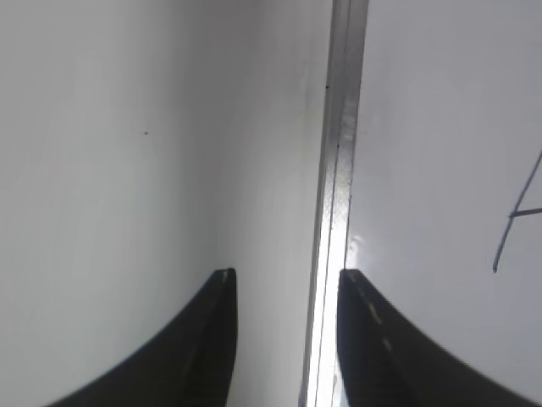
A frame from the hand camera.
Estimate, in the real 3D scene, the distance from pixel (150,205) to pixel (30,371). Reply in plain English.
~143 mm
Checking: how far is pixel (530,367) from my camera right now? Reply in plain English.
267 mm from the camera.
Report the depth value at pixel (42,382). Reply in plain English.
The camera is 286 mm from pixel (42,382).
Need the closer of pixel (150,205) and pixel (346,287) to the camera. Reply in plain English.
Pixel (346,287) is closest.
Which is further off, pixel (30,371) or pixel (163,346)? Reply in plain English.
Pixel (30,371) is farther.
